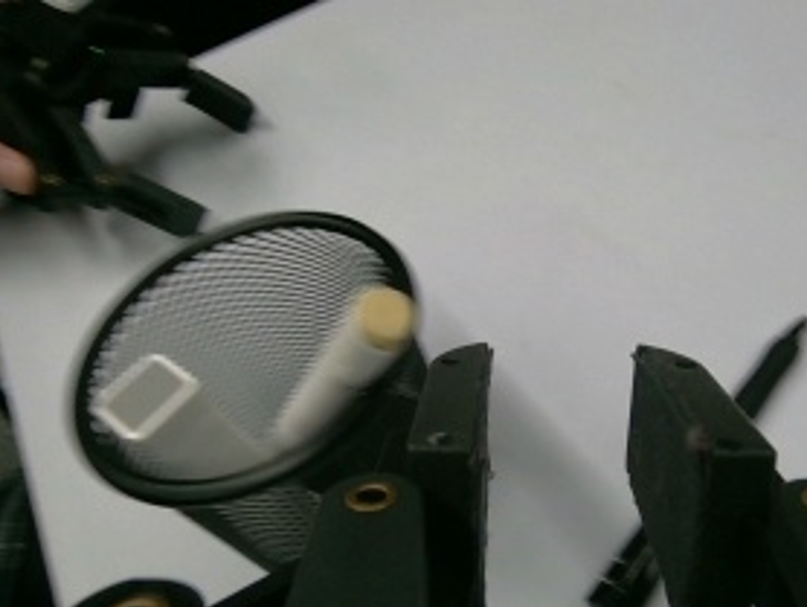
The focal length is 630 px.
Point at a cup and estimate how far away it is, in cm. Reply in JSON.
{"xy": [233, 361], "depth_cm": 20.4}
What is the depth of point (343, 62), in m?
0.43
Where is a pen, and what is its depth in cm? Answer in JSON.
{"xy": [770, 373], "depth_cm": 22.9}
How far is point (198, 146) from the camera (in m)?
0.40
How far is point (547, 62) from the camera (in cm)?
39.4
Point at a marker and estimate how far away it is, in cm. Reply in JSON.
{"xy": [338, 361], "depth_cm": 14.9}
